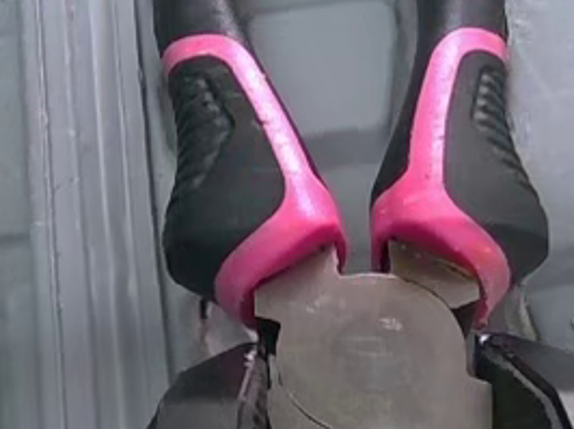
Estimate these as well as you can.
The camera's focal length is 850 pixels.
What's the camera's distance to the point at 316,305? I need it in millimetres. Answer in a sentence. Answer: The estimated depth of the point at 316,305 from the camera is 96 millimetres.
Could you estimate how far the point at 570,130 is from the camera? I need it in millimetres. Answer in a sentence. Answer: The distance between the lens and the point at 570,130 is 138 millimetres.
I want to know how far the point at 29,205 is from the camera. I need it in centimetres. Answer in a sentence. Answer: The distance between the lens and the point at 29,205 is 14.5 centimetres.
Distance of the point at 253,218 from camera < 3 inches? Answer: no
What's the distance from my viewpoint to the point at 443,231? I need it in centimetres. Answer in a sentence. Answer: The camera sees the point at 443,231 at a depth of 9.8 centimetres.
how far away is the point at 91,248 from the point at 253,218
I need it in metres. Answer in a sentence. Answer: The point at 91,248 lies at a distance from the point at 253,218 of about 0.044 metres.
